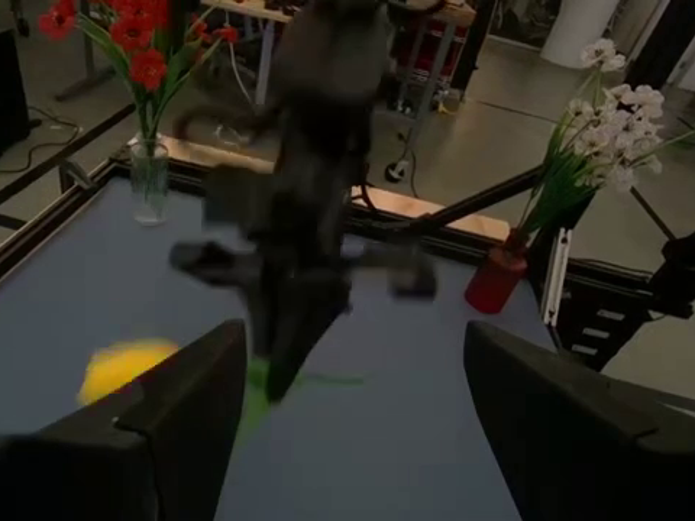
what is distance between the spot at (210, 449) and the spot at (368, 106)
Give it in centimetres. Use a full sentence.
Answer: The actual distance between the spot at (210, 449) and the spot at (368, 106) is close to 22.8 centimetres.
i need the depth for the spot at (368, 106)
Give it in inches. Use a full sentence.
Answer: In this image, the depth of the spot at (368, 106) is roughly 10.6 inches.
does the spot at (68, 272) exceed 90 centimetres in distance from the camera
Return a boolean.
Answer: False
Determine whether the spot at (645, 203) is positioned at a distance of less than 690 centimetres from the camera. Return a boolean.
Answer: True
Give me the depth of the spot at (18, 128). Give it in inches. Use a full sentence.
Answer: The distance from the camera to the spot at (18, 128) is 90.2 inches.
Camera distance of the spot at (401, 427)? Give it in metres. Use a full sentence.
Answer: The estimated depth of the spot at (401, 427) from the camera is 0.508 metres.
